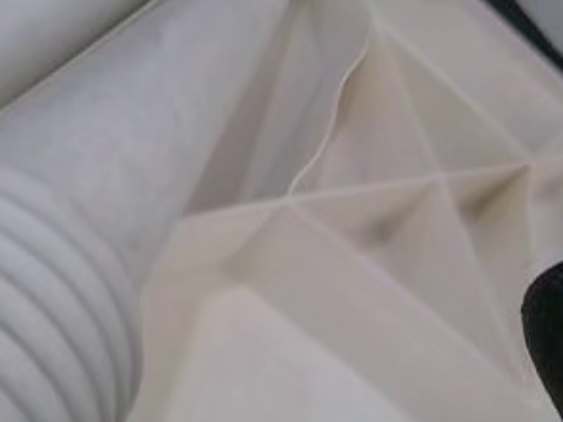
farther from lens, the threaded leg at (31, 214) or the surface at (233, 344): the surface at (233, 344)
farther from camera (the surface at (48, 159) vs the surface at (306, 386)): the surface at (306, 386)
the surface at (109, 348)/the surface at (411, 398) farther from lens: the surface at (411, 398)
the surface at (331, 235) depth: 20.2cm
